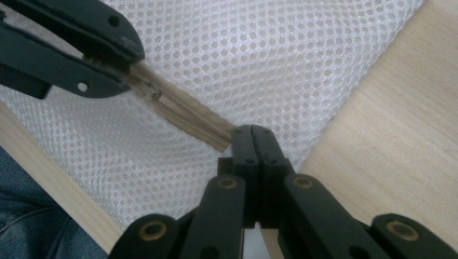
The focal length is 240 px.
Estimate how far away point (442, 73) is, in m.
0.101
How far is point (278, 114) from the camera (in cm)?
10.4
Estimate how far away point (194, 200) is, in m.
0.100
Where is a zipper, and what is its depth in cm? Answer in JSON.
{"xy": [186, 113], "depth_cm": 10.8}
